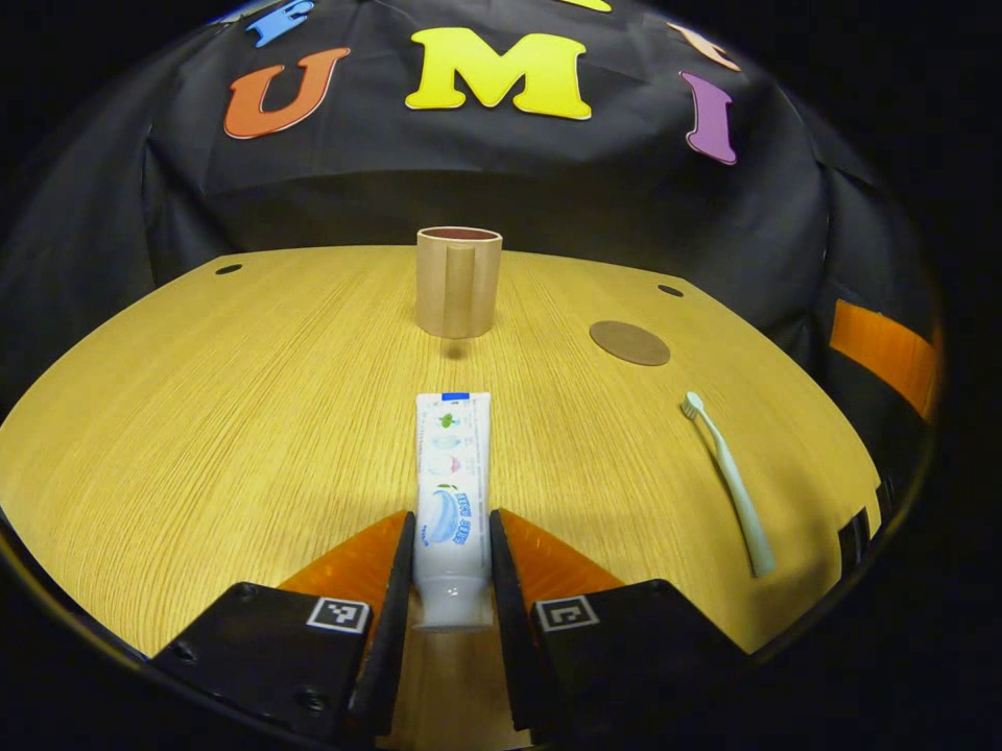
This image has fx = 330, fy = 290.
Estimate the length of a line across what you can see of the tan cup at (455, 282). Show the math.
Real size ≈ 6.8 cm
Opposite edges: (416, 280), (496, 285)
Size in pixels = √((496 − 416)² + (285 − 280)²) = 80 px
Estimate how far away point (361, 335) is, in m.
0.29
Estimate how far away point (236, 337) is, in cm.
28.3
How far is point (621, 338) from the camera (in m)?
0.33
